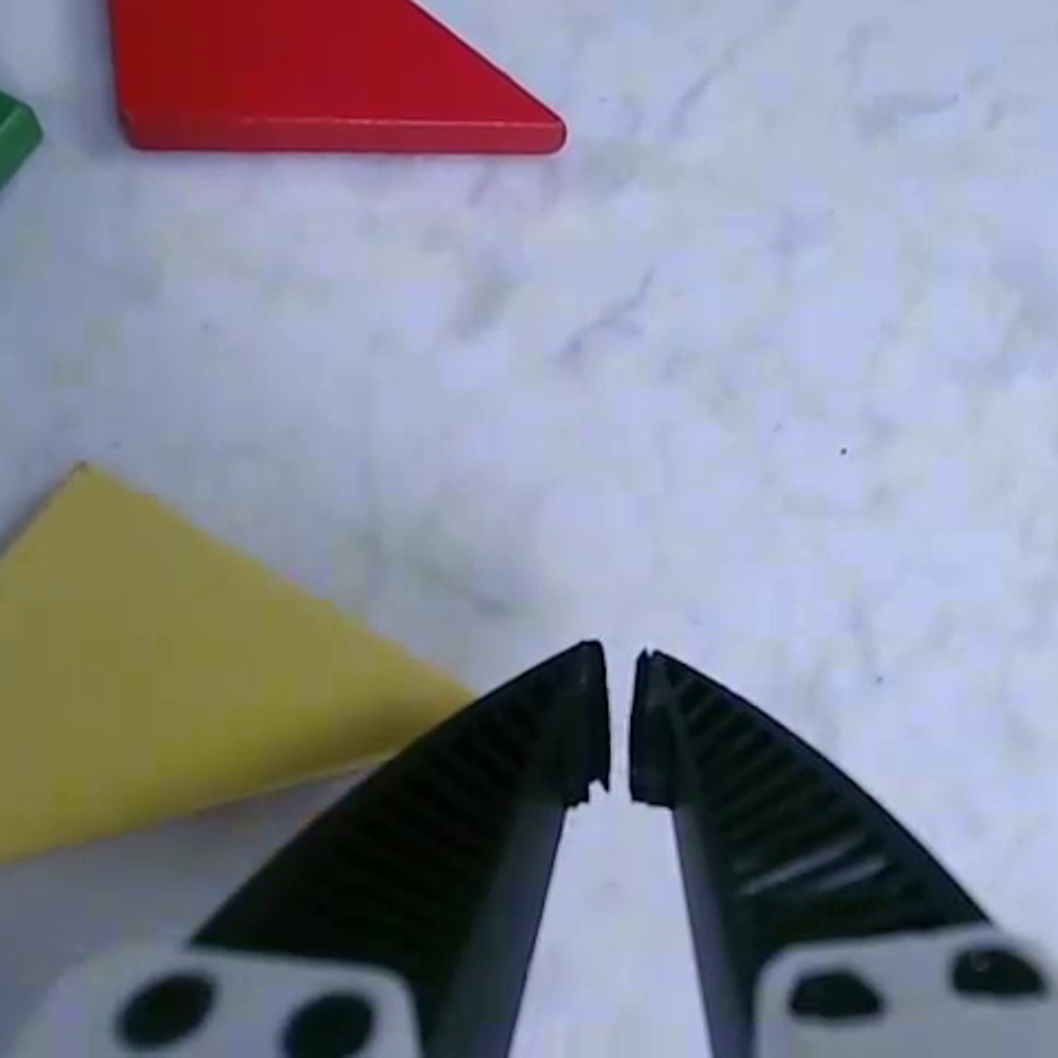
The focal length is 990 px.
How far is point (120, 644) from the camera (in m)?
0.13
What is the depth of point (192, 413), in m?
0.15
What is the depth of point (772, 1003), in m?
0.07
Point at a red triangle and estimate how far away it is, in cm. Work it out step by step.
Position in the image: (300, 67)
Edges: (112, 73), (511, 79)
Apparent size = √((511 − 112)² + (79 − 73)²) = 399 px
Physical size ≈ 6.0 cm
Depth = focal length × physical size / apparent size = 990 × 6.0 / 399 = 14.9 cm
